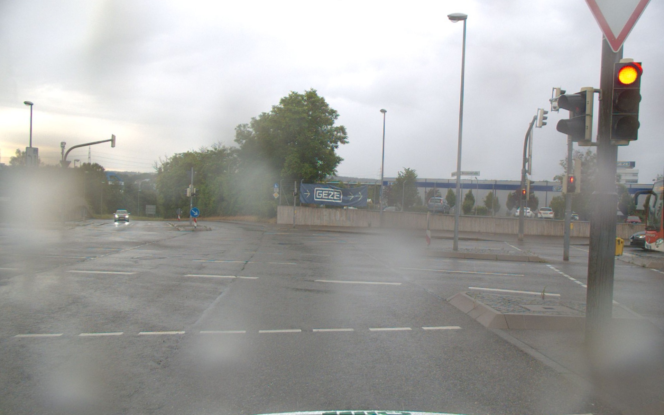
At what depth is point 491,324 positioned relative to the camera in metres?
7.35

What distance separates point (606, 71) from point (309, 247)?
1600cm

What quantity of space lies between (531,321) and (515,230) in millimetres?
28087

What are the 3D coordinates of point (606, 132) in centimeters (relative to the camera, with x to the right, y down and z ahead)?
(305, -78, 634)

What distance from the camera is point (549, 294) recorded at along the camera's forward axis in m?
9.36

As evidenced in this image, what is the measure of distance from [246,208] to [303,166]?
18205 millimetres

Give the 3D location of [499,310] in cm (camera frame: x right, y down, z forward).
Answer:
(222, 138, 764)

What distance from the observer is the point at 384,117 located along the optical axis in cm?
3908

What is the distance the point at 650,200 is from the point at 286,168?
31.0 meters

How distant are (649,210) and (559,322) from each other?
59.0 ft

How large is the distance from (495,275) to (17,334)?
1010 cm

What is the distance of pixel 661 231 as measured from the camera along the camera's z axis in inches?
805

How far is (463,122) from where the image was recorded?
65.2 ft

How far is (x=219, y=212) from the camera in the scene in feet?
252

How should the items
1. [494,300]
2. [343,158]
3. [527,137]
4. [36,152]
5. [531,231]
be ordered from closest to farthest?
[494,300] → [527,137] → [531,231] → [36,152] → [343,158]

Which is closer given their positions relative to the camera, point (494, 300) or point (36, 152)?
point (494, 300)

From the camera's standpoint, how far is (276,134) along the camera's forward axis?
4999 cm

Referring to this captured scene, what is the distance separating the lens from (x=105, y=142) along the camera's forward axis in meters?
41.2

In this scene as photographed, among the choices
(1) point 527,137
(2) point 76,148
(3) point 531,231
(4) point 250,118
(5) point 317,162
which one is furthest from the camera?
(4) point 250,118

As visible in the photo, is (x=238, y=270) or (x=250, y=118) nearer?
(x=238, y=270)

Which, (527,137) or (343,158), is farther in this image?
(343,158)

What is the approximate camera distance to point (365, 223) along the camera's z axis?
4072 cm

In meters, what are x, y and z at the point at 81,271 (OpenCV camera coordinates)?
(-6.01, 1.50, 13.12)
